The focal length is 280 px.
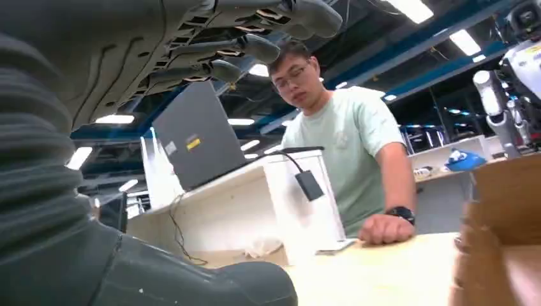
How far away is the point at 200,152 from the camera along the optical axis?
31.22 inches

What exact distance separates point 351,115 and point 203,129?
50.5 cm

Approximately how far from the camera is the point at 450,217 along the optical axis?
2.283 m

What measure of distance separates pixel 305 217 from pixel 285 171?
119 mm

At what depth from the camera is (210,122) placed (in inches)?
28.66

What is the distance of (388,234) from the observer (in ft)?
1.778

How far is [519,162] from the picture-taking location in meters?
0.204

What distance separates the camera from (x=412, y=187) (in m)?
0.701

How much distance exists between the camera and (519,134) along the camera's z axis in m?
1.543

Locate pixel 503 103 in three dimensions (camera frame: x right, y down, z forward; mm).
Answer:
(1363, -301, 1605)

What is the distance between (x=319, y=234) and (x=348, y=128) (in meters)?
0.429

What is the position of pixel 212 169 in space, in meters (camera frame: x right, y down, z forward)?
(-0.166, 0.041, 0.779)

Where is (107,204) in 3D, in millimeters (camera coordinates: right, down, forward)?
(-790, 239, 1319)

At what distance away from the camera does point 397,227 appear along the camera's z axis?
545mm

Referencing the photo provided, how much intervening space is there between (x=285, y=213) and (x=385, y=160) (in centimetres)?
35.1

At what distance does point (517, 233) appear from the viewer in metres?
0.205

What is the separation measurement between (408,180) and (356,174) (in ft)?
0.781
